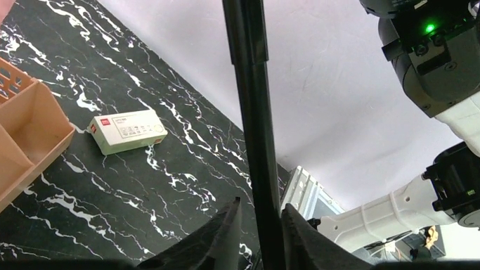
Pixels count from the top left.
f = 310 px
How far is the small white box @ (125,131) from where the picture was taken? ~50.6 cm
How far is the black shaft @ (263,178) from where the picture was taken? ~10.4 cm
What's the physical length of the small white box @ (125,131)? ~11.7 cm
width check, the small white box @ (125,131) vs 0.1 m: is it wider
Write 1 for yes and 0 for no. 0
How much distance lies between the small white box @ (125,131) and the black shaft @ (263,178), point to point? ~46.9 cm
